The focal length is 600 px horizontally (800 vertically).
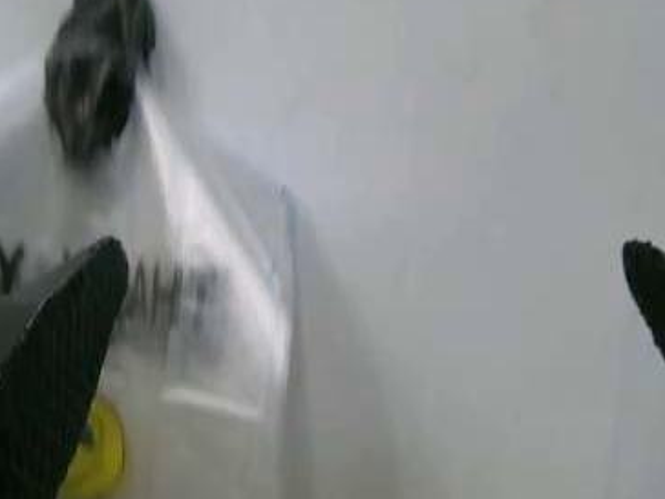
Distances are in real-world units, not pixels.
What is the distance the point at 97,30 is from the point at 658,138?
1.289 ft

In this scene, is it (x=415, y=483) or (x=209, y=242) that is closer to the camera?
(x=209, y=242)

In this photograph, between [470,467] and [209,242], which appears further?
[470,467]

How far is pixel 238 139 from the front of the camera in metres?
0.43

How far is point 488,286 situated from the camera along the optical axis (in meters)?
0.43

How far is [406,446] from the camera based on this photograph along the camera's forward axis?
0.43 m

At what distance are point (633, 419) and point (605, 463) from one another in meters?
0.03

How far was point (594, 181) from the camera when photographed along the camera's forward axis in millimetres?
421

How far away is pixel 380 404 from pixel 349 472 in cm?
4.4

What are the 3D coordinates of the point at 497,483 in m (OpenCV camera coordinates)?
(0.117, 0.125, 0.429)

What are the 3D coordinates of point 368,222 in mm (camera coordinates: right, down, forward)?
(24, -14, 429)

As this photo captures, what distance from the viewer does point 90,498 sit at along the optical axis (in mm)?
393

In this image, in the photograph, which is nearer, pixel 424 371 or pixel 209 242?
pixel 209 242

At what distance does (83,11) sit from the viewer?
0.41 m

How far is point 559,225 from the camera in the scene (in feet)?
1.39

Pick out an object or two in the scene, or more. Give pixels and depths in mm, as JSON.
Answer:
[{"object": "matching bag", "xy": [203, 454], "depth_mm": 361}]

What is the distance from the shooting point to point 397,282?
42.9 cm

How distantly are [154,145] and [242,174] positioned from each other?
0.06 metres
